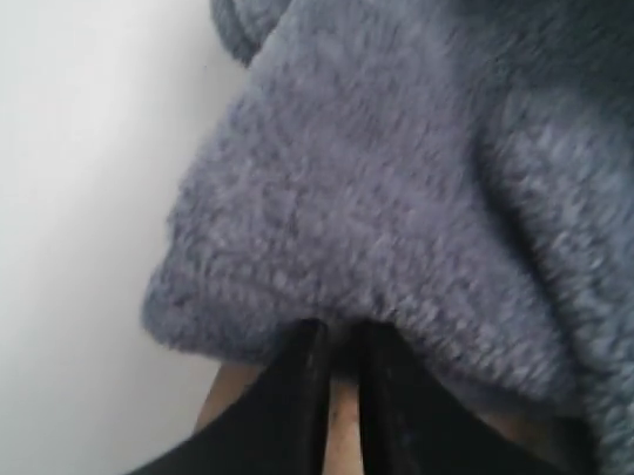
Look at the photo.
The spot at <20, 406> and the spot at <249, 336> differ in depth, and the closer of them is the spot at <249, 336>.
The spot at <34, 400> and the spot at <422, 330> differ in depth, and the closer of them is the spot at <422, 330>.
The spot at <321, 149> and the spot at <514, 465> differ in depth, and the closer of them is the spot at <514, 465>.
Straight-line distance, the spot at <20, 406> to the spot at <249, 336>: one hundred fifty-two millimetres.
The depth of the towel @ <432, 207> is one hundred thirty-two millimetres.
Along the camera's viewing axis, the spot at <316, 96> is one hundred thirty millimetres out.
